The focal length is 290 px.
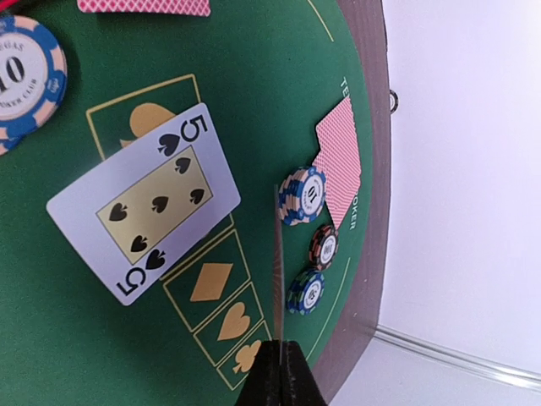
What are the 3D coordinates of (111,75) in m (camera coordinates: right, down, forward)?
(-0.065, -0.050, 0.094)

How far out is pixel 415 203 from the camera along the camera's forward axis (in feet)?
1.470

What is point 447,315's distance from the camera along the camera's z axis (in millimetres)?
505

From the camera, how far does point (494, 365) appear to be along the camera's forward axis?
0.459 m

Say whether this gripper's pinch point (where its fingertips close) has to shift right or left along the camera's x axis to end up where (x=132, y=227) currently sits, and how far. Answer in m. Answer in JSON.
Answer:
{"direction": "left", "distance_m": 0.065}

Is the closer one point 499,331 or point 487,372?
point 499,331

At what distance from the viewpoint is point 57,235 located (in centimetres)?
9.0

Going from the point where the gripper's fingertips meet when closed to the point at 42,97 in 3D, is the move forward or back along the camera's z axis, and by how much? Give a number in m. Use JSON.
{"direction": "back", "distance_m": 0.025}

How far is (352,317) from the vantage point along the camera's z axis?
0.409m

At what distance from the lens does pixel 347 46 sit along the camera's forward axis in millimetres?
235

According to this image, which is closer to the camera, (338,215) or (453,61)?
(338,215)

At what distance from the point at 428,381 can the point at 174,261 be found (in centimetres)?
67.1

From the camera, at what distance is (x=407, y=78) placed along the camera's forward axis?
0.356 meters

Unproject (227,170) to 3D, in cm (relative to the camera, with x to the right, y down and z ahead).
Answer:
(-2.6, -1.7, 15.6)

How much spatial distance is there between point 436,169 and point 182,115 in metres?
0.400

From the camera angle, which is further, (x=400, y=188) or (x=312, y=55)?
(x=400, y=188)

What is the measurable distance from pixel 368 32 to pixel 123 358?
0.363 meters

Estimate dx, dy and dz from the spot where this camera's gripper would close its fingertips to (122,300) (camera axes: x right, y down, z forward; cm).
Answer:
(-7.4, -0.7, 2.5)

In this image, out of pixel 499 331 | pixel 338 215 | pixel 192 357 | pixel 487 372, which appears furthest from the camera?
pixel 487 372

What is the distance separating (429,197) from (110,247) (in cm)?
45.5

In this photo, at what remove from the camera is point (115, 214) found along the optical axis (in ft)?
0.358

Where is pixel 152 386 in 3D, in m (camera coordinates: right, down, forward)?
(-0.073, 0.112, 0.136)

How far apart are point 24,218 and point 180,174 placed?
74 millimetres

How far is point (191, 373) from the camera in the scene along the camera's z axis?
16.1 centimetres

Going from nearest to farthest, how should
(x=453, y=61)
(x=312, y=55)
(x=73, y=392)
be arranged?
(x=73, y=392), (x=312, y=55), (x=453, y=61)

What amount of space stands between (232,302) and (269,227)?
0.056 meters

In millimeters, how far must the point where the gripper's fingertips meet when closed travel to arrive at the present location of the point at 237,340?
116
